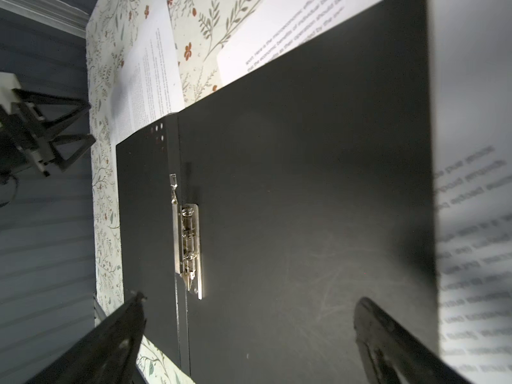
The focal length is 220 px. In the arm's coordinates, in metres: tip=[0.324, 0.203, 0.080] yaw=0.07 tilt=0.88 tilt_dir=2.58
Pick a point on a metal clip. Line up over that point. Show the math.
Metal clip: at (185, 213)
Spot straight below the gripper: (317, 268)
Error right in the picture ≈ -0.155 m
Error up in the picture ≈ 0.024 m
Picture right, in the arm's axes = (cos(yaw), sin(yaw)) = (cos(0.07), sin(0.07)) = (0.998, 0.070)
Picture up, in the arm's axes = (-sin(yaw), cos(yaw)) = (-0.070, 0.998)
Move = error right * picture right + error up * picture up = -0.155 * (0.998, 0.070) + 0.024 * (-0.070, 0.998) = (-0.156, 0.013) m
Goal = tip + move = (0.324, 0.203) + (-0.156, 0.013) = (0.168, 0.216) m
Distance to move = sqrt((-0.156)^2 + 0.013^2) = 0.157 m
Lined up before the move (within 0.02 m)? 0.157 >= 0.02, so no
